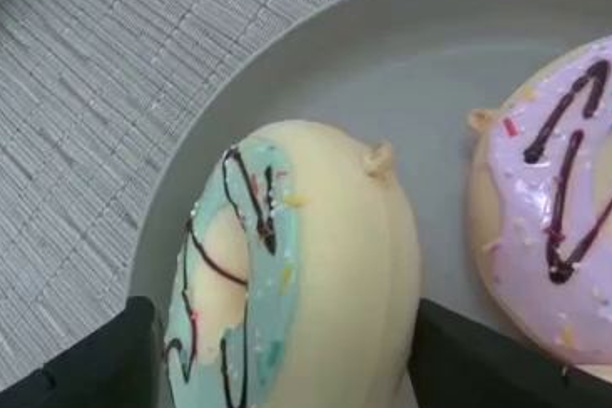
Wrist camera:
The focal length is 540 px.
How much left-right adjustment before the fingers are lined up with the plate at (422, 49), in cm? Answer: right 4.5 centimetres
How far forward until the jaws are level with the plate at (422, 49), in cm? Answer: 7.0 centimetres
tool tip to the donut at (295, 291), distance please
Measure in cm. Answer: 2.3 centimetres
